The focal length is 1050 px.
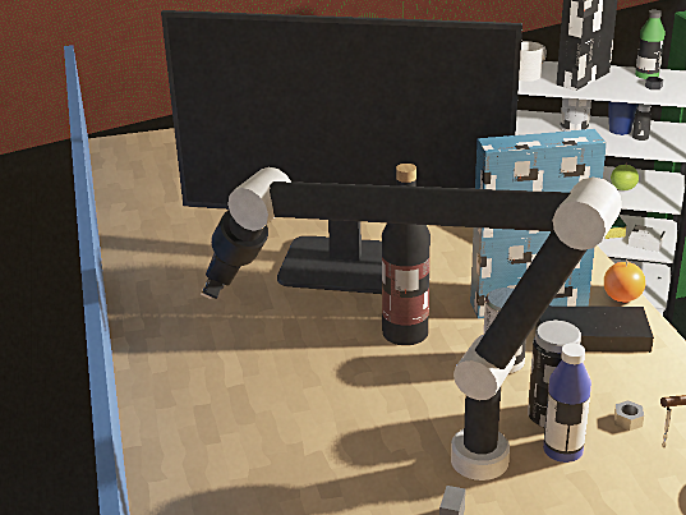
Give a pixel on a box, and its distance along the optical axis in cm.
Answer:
(606,326), 168.5 cm

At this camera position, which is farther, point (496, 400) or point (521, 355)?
point (521, 355)

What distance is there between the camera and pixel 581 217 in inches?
46.13

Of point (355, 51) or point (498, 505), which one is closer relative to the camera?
point (498, 505)

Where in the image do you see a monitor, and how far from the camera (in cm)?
[335,113], 176.2 cm

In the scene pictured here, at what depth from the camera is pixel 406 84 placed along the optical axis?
171.3cm

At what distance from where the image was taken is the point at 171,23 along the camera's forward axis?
1.732m

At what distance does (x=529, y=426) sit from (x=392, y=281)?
1.006 ft

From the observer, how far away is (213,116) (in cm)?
180.7

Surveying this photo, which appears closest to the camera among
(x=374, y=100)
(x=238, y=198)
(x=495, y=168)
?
(x=238, y=198)

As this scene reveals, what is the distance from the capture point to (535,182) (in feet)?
5.397

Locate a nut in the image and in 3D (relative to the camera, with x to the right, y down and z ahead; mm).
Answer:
(629, 415), at (410, 227, 1513)

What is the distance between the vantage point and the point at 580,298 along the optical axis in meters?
1.774

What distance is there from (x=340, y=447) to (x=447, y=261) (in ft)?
1.761

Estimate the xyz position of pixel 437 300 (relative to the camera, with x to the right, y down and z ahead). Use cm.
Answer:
(16.3, 7.5, 181.5)

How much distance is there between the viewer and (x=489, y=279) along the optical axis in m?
1.727

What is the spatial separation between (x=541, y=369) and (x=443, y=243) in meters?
0.546

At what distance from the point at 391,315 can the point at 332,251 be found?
270 millimetres

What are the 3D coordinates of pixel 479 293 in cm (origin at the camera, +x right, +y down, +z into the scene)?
(22.5, 5.9, 173.8)

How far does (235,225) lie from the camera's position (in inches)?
55.20
